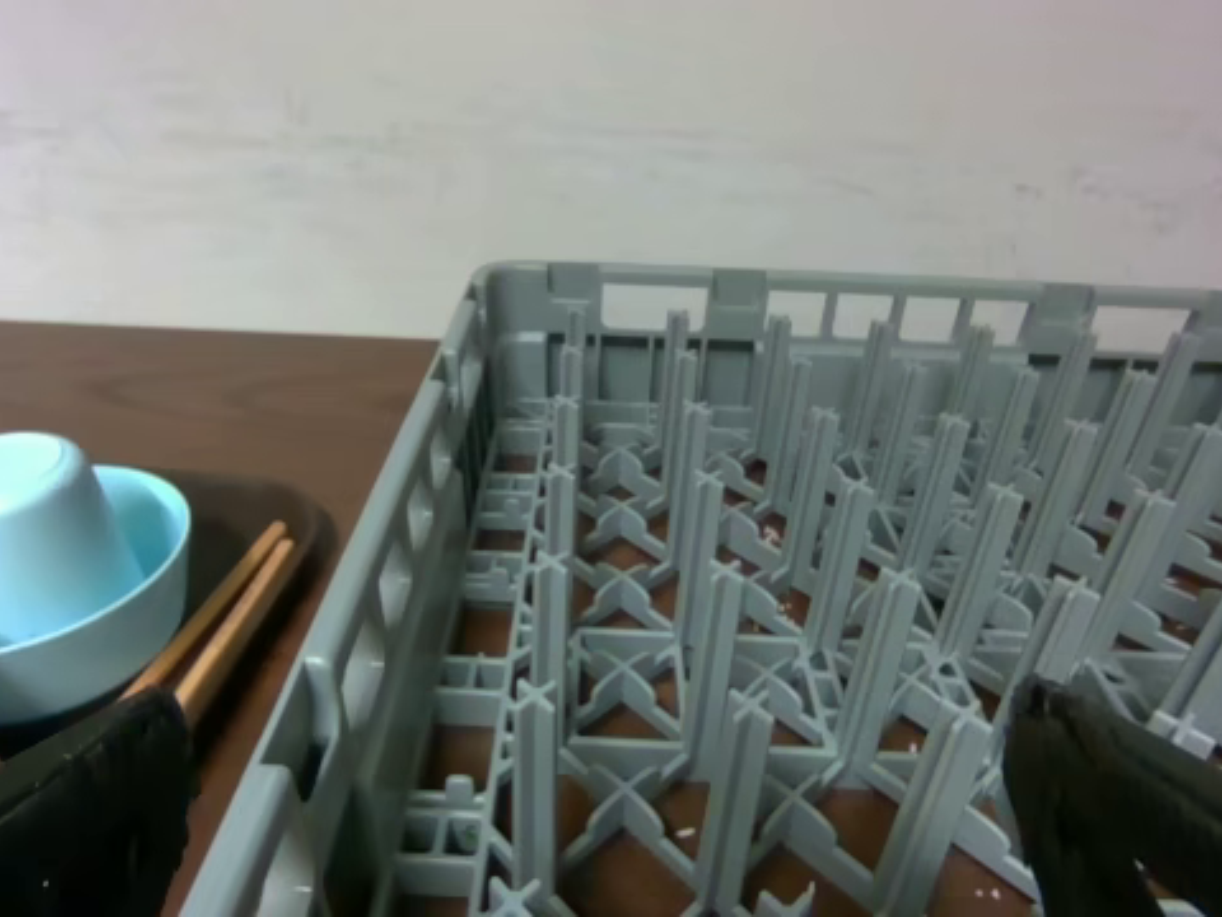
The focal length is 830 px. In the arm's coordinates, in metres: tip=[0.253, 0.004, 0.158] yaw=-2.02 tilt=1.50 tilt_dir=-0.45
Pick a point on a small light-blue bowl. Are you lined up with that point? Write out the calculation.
Small light-blue bowl: pixel (31, 678)
Where the gripper would land if lowered straight down: below the image
Offset right in the image ≈ -0.190 m
Offset up in the image ≈ 0.143 m
Image right, in the arm's axes = (cos(yaw), sin(yaw)) = (cos(-2.02), sin(-2.02)) = (-0.434, -0.901)
Image up, in the arm's axes = (-sin(yaw), cos(yaw)) = (0.901, -0.434)
Move = offset right × image right + offset up × image up = -0.190 × (-0.434, -0.901) + 0.143 × (0.901, -0.434) = (0.211, 0.109) m
Target = tip + move = (0.253, 0.004) + (0.211, 0.109) = (0.464, 0.113) m
Length of the move = √(0.211² + 0.109²) = 0.237 m
Lined up (within 0.02 m)? 0.237 ≥ 0.02, so no
